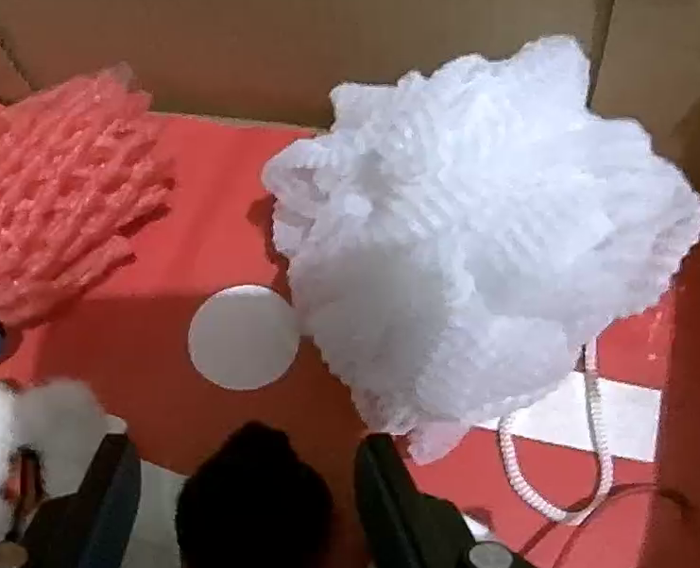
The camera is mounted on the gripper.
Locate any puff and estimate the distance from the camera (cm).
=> (480,252), 10 cm
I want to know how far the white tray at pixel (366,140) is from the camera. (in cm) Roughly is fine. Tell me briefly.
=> There isn't a white tray in this view.
